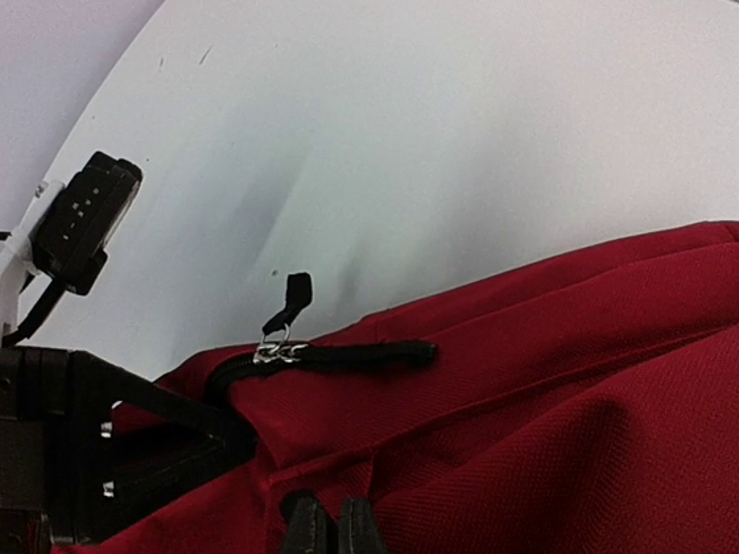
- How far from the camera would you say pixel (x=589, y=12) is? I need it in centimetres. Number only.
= 30.4
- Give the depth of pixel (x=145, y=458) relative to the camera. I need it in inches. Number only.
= 5.9
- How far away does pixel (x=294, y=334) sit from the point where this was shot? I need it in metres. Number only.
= 0.270
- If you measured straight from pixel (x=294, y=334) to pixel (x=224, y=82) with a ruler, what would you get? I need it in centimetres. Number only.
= 24.9
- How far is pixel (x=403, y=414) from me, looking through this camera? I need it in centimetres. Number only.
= 18.1
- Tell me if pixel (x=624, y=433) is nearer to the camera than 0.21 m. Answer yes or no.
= yes
